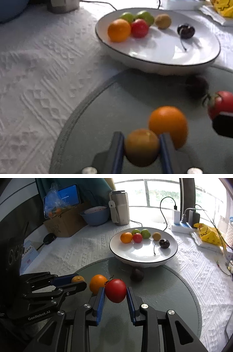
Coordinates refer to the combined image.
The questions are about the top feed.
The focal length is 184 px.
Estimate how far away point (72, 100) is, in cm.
17.9
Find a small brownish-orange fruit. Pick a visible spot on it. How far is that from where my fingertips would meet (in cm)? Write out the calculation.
Where the fingertips would meet: at (139, 140), depth ≈ 13.1 cm
Small brownish-orange fruit: at (141, 146), depth ≈ 10.7 cm
Ahead = object depth - fingertip depth = 10.7 - 13.1 = -2.4 cm
Right of the fingertips ≈ 0.1 cm
Down from the fingertips ≈ -0.2 cm
Distance = √(ahead² + right² + down²) = √((-2.4)² + 0.1² + (-0.2)²) = 2.4 cm
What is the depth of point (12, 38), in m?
0.238
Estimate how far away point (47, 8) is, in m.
0.318
